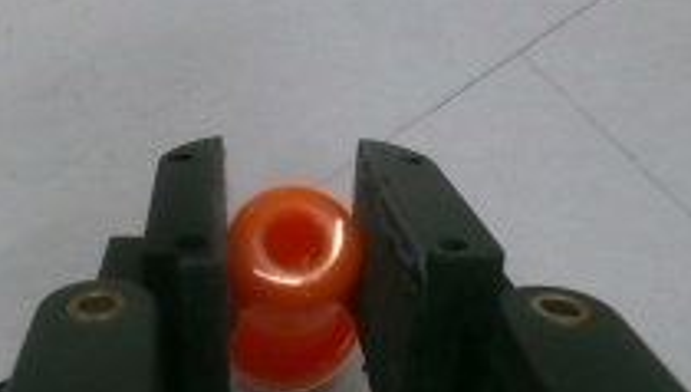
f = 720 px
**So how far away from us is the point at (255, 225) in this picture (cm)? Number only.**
10.3

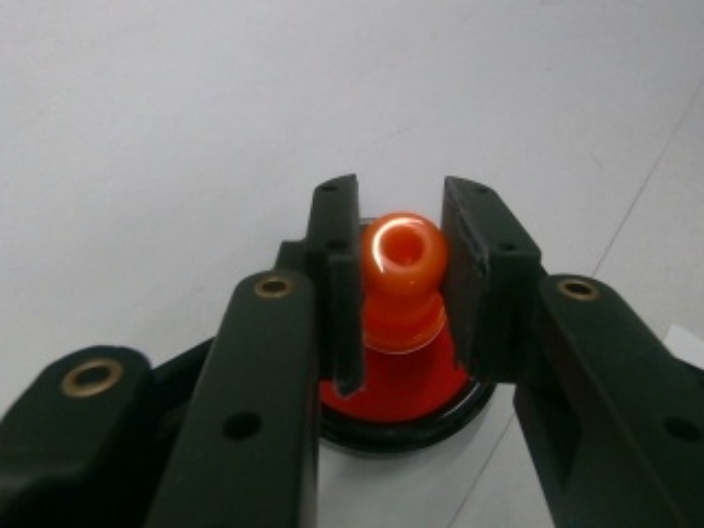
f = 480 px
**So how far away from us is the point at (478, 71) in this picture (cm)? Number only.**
20.8

